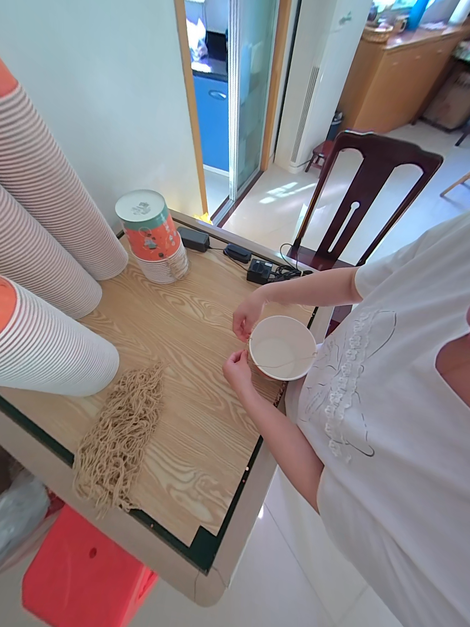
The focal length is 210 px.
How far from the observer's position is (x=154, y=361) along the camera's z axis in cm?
61.6

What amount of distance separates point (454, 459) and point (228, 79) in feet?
7.92

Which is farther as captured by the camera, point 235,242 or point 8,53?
point 8,53

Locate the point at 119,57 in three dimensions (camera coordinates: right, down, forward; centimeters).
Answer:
(-57.3, -127.4, 103.2)

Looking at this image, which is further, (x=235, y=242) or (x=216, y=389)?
(x=235, y=242)

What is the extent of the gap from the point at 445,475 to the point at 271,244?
89.62 inches

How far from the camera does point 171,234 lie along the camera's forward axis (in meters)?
0.61

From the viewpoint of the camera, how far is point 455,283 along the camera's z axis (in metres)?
0.23

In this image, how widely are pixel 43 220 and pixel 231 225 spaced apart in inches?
69.41

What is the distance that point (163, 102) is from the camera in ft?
3.66

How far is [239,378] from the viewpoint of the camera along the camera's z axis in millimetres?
458

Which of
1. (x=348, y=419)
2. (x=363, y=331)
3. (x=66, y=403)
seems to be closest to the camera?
(x=348, y=419)

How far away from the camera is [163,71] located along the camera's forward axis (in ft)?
3.27

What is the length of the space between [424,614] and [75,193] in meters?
0.86

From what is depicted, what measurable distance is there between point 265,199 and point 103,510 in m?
2.43

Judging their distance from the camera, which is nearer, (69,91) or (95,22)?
(95,22)

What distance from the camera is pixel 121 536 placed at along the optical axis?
1.473 ft

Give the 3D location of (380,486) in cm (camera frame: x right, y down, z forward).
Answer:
(14.4, 17.2, 20.6)

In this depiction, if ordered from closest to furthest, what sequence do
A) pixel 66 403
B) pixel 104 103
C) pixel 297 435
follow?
1. pixel 297 435
2. pixel 66 403
3. pixel 104 103

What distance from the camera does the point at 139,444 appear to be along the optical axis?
1.651ft

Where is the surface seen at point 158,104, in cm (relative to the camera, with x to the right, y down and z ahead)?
(-41.6, -114.3, 113.5)

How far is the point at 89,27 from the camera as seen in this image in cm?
100.5

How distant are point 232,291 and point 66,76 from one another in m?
1.77
